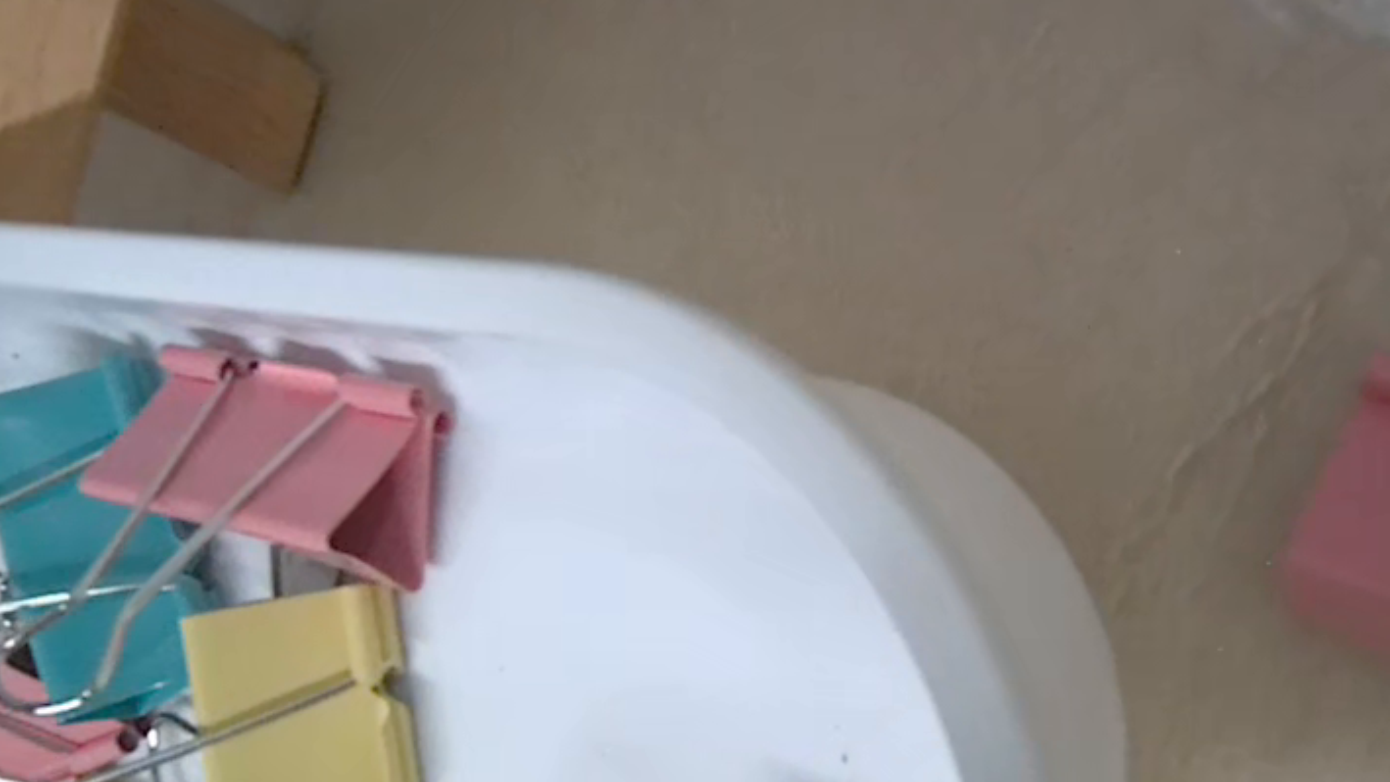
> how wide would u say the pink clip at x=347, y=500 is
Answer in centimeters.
Close to 2.5 cm.
